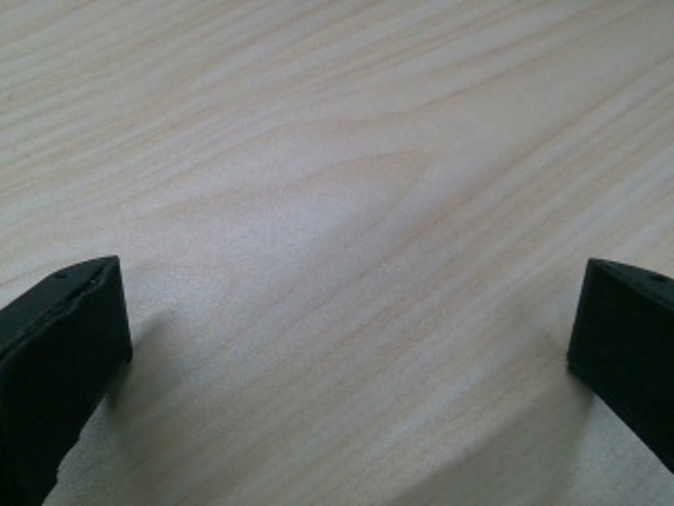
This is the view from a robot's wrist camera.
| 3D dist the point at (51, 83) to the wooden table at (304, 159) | 0.080 m |
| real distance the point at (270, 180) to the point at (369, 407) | 0.060 m |
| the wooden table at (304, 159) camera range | 0.119 m |
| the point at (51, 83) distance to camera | 0.128 m |
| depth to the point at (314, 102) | 0.128 m |
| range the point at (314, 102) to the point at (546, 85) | 0.066 m |
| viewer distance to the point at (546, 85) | 0.133 m |
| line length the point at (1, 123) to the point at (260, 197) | 0.078 m |
